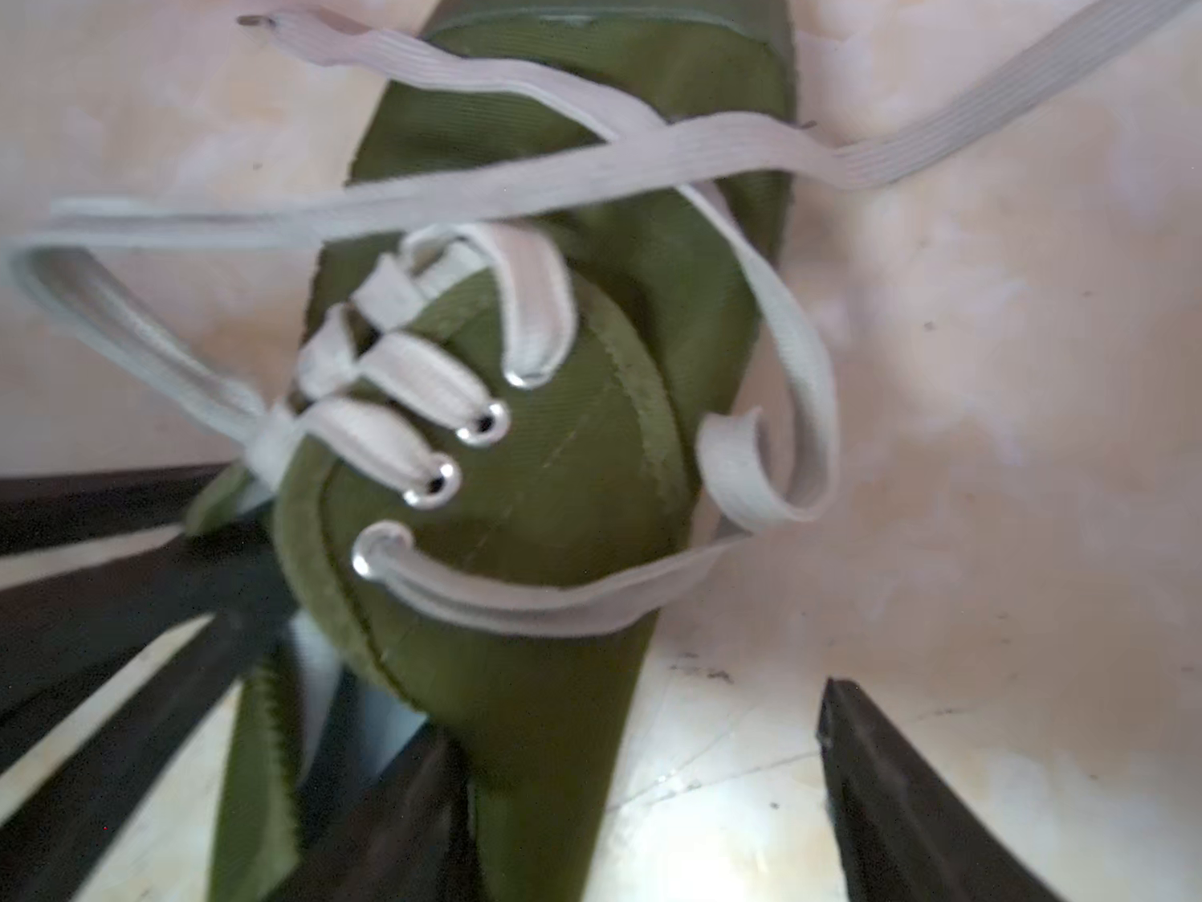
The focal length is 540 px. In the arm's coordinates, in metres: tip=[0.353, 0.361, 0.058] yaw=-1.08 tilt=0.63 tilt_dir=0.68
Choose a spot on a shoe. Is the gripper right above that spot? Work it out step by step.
Shoe: at (499, 436)
Spot straight below the gripper: (673, 666)
Offset right in the picture ≈ -0.023 m
Offset up in the picture ≈ 0.048 m
Picture right, in the arm's axes = (cos(yaw), sin(yaw)) = (cos(-1.08), sin(-1.08)) = (0.471, -0.882)
Picture up, in the arm's axes = (-sin(yaw), cos(yaw)) = (0.882, 0.471)
Move = offset right × picture right + offset up × picture up = -0.023 × (0.471, -0.882) + 0.048 × (0.882, 0.471) = (0.032, 0.043) m
Goal = tip + move = (0.353, 0.361) + (0.032, 0.043) = (0.385, 0.404) m
Length of the move = √(0.032² + 0.043²) = 0.054 m
Lined up (within 0.02 m)? 0.054 ≥ 0.02, so no
